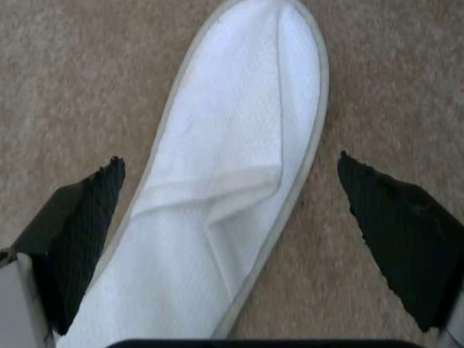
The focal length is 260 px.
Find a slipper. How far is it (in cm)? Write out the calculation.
Pixel: (235, 145)
Edge pixels: (147, 166), (282, 227)
Size in the image = √((282 − 147)² + (227 − 166)²) = 148 px
Real size ≈ 10.4 cm
Depth = focal length × real size ÷ size in the image = 260 × 10.4 ÷ 148 = 18.3 cm
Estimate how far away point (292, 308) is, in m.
0.179
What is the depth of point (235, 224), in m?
0.172
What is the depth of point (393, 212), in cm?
9.1
